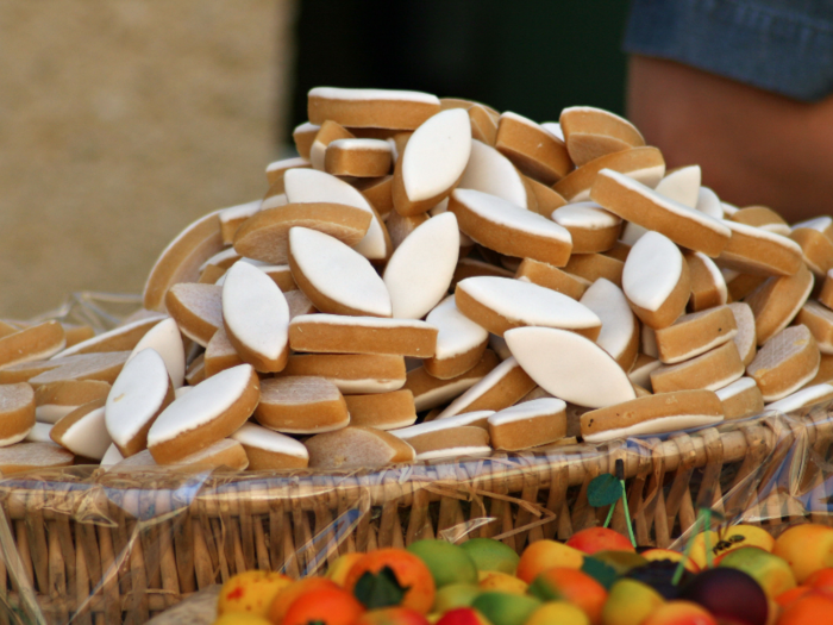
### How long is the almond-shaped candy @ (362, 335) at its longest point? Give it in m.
~0.052 m

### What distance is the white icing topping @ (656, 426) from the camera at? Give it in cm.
~41.2 cm

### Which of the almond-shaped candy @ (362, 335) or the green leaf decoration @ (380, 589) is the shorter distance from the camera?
the green leaf decoration

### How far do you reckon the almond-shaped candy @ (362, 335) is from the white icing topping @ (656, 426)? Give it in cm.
~10.7 cm

